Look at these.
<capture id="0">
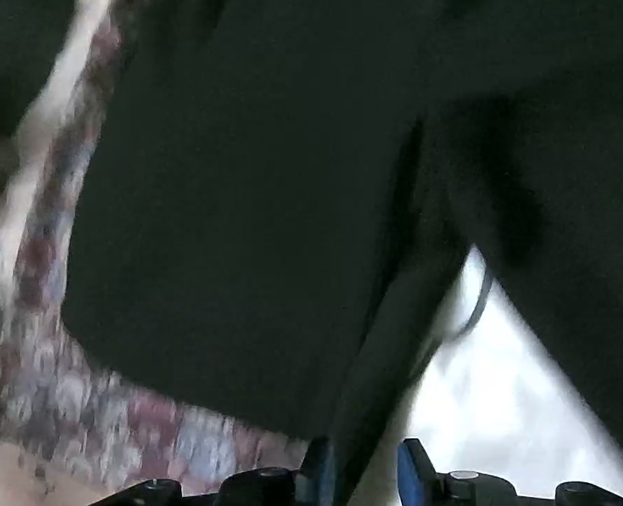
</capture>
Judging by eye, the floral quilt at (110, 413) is 306 mm from the camera.
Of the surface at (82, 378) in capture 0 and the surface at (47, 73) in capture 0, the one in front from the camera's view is the surface at (82, 378) in capture 0.
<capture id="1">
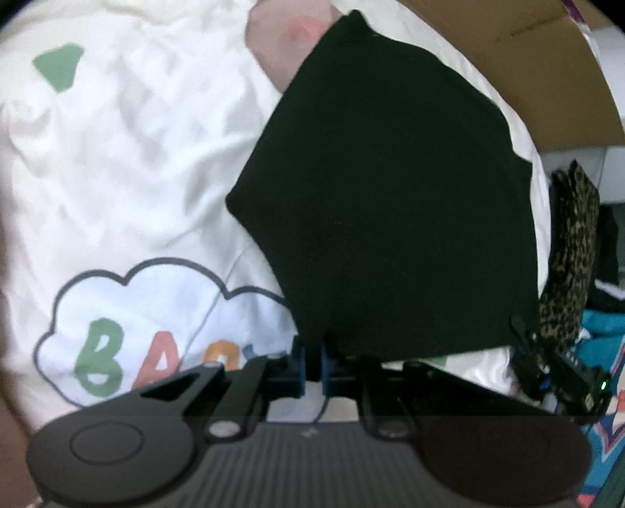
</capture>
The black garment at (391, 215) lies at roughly 187 mm from the camera.
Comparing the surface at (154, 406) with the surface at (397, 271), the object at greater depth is the surface at (397, 271).
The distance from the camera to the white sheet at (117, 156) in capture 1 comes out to 120 mm.
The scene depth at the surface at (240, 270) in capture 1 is 150 mm.
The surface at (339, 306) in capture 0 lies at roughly 233 mm from the camera.
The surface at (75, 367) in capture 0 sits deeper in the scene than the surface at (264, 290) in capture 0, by 83 mm.
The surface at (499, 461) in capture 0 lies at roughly 179 mm from the camera.
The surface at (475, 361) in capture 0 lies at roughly 195 mm from the camera.
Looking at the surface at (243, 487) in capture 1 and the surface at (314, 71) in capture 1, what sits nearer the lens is the surface at (243, 487) in capture 1.
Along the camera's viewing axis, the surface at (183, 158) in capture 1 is 137 mm out.
